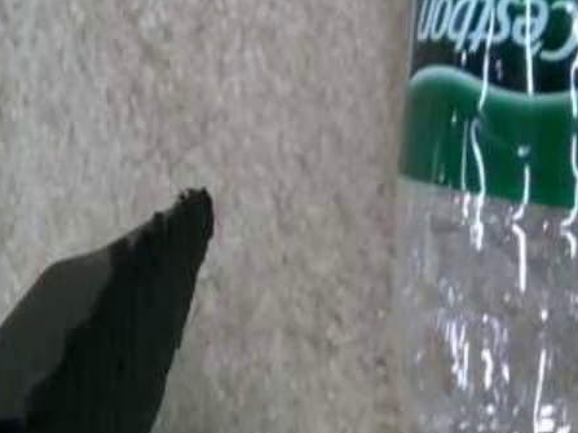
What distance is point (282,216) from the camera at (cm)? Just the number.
18.9
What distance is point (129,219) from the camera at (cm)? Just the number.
20.8
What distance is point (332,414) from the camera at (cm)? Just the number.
18.7
